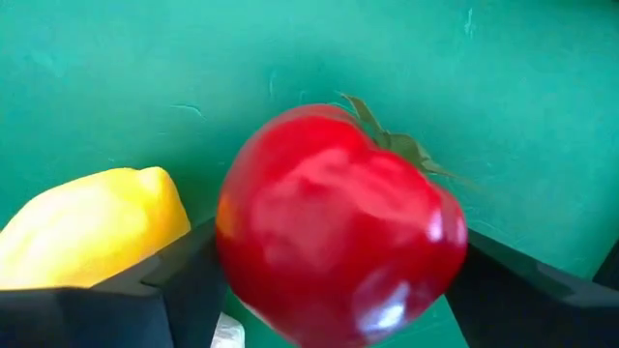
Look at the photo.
Which way must you shift to be aligned with the yellow lemon near <103, 220>: left or right? Answer in JSON.
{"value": "left"}

How far am I from the round red toy fruit near <342, 230>, measured at the fingertips (centimeters)? Answer in JSON.
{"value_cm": 4.0}

